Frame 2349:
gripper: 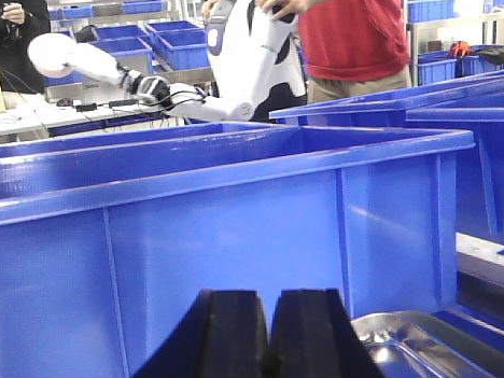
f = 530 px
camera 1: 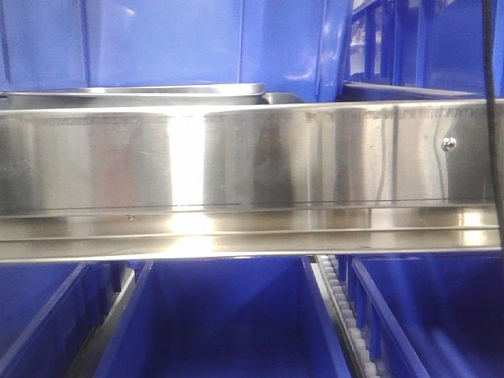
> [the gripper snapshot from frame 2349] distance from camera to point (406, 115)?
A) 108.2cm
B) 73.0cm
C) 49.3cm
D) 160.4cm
B
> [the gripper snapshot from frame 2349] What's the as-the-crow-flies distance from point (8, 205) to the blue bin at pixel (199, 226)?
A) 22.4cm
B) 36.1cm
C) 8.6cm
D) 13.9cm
D
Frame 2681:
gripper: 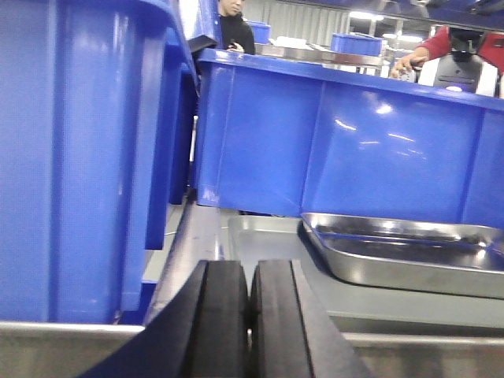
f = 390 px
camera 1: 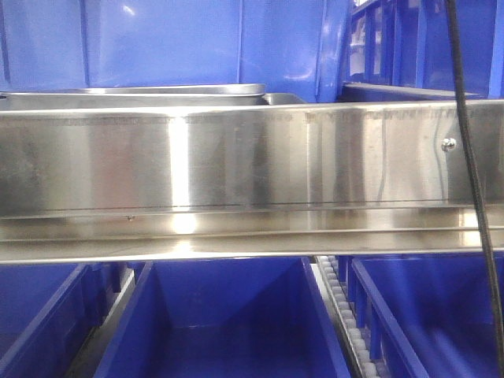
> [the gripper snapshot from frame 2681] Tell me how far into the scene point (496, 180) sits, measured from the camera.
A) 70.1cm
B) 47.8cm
B
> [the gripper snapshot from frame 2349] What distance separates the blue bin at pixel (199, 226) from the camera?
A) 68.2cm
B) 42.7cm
B
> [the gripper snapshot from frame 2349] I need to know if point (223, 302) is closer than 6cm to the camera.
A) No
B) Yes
A
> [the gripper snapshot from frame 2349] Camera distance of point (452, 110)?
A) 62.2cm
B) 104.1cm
A
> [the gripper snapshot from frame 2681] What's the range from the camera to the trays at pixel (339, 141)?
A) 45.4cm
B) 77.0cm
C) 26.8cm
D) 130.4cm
A
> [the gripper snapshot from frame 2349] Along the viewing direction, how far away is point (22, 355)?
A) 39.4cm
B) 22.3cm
A
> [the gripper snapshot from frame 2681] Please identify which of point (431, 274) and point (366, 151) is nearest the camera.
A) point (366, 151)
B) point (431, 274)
B
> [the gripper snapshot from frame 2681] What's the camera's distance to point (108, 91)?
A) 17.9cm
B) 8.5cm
A
